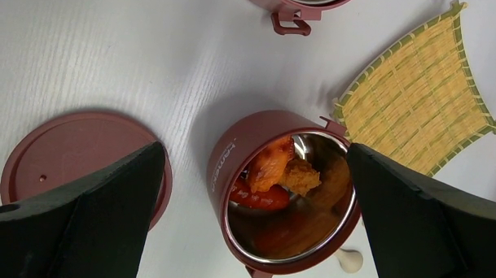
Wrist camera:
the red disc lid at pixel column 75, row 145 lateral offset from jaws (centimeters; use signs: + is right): -17.1
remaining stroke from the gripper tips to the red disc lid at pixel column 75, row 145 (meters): 0.080
